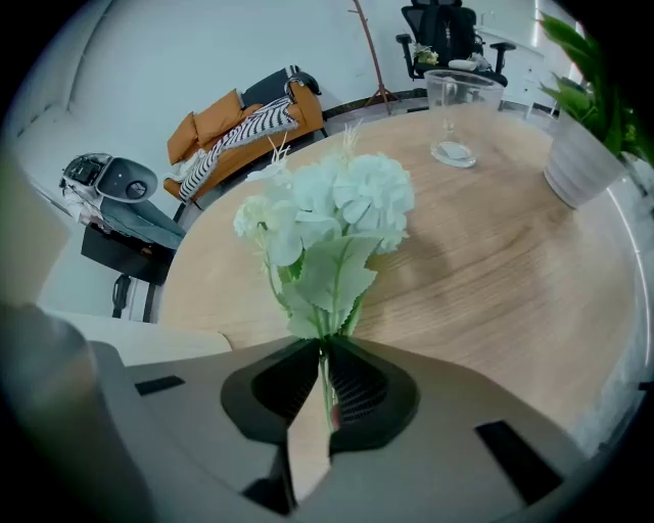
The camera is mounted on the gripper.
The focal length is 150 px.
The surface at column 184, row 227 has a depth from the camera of 162.8 cm.
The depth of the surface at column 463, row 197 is 12.5 cm.
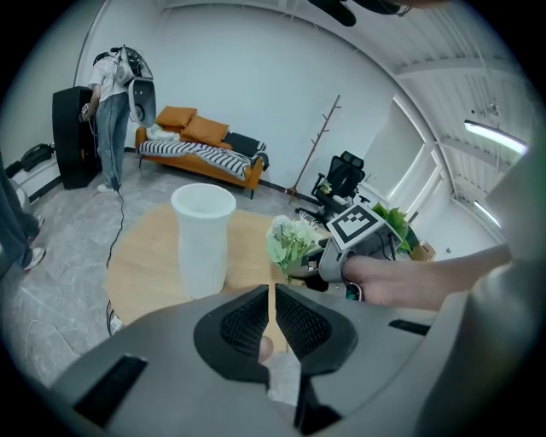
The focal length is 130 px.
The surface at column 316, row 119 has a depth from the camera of 155.7 cm.
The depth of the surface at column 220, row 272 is 21.3 cm.
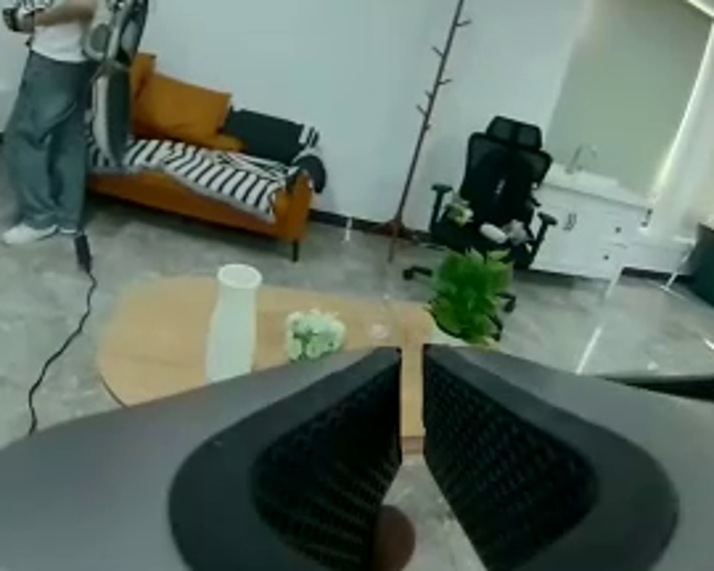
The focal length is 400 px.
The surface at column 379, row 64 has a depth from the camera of 225.7 cm.
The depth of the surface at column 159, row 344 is 88.9 cm.
